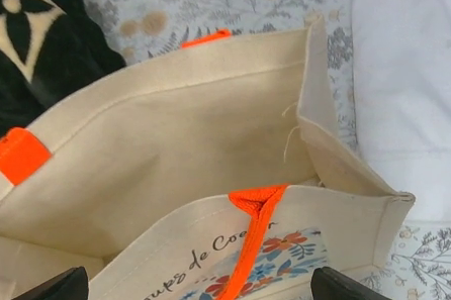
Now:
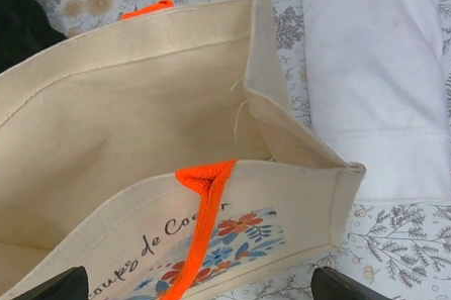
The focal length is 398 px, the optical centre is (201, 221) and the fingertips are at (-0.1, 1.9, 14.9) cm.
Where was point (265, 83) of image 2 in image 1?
[316, 111]
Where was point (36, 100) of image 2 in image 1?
[98, 120]
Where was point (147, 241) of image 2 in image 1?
[195, 256]
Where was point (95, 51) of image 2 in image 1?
[154, 76]
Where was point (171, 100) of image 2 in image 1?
[222, 121]
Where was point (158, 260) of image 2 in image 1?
[204, 273]
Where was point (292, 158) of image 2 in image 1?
[341, 183]
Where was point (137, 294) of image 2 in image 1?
out of view
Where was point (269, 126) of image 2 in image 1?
[318, 151]
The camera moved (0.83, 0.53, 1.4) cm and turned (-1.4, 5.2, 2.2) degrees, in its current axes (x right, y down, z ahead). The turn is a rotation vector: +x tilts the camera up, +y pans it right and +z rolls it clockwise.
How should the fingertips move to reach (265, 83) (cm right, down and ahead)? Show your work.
In image 1: (316, 111)
Lens distortion: small
Without the rotation = (316, 111) rotated by (1.4, -5.2, -2.2) degrees = (274, 99)
Shift in y = 99 - 83 = 16 px
Pixels from centre = 99 - 221 = -122 px
Depth = (focal length * move down - pixels from centre * move ahead) / shift = (398 * 0.53 - (-122) * 1.4) / 16 = (210.94 - (-170.8)) / 16 = 381.74 / 16 = 23.9 cm
Right of the camera = (x - centre x) * depth / focal length = (265 - 201) * 23.9 / 398 = 3.8 cm
Down from the camera = (y - centre y) * depth / focal length = (83 - 221) * 23.9 / 398 = -8.3 cm
Offset = (right, down, depth) - fingertips = (3.8, -8.3, 23.9) - (-0.1, 1.9, 14.9) = (3.9, -10.2, 9.0) cm
Between the fingers? no
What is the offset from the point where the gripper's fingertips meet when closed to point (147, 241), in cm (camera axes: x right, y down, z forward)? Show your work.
In image 1: (195, 256)
Lens distortion: small
Without the rotation = (195, 256) rotated by (1.4, -5.2, -2.2) degrees = (160, 247)
Shift in x = 160 - 147 = 13 px
Pixels from centre = 160 - 201 = -41 px
Depth = (focal length * move right - pixels from centre * move ahead) / shift = (398 * 0.83 - (-41) * 1.4) / 13 = (330.34 - (-57.4)) / 13 = 387.74 / 13 = 29.8 cm
Right of the camera = (x - centre x) * depth / focal length = (147 - 201) * 29.8 / 398 = -4.0 cm
Down from the camera = (y - centre y) * depth / focal length = (241 - 221) * 29.8 / 398 = 1.5 cm
Offset = (right, down, depth) - fingertips = (-4.0, 1.5, 29.8) - (-0.1, 1.9, 14.9) = (-3.9, -0.4, 14.9) cm
Between the fingers? no
